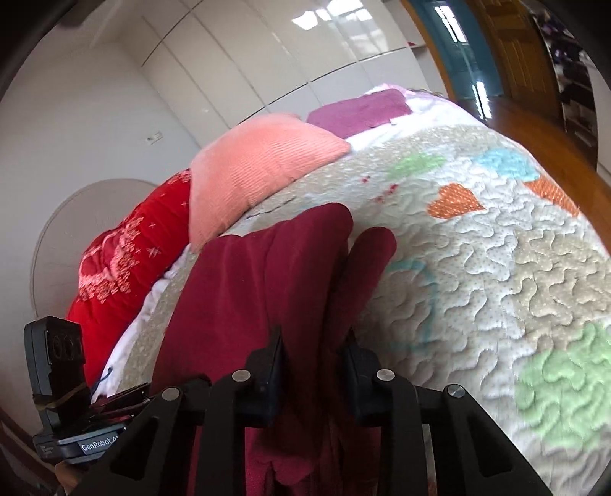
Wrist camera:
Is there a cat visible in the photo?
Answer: No
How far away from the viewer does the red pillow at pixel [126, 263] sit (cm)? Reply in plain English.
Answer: The distance from the camera to the red pillow at pixel [126, 263] is 48.9 centimeters.
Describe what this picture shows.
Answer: A black gripper holds up a dark red cloth in front of a bed with a patterned quilt and several colourful pillows, with glossy white panels on the wall behind.
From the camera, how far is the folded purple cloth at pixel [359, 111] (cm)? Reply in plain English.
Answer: Looking through the camera, the folded purple cloth at pixel [359, 111] is about 55.9 centimeters away.
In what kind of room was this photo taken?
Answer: A bedroom
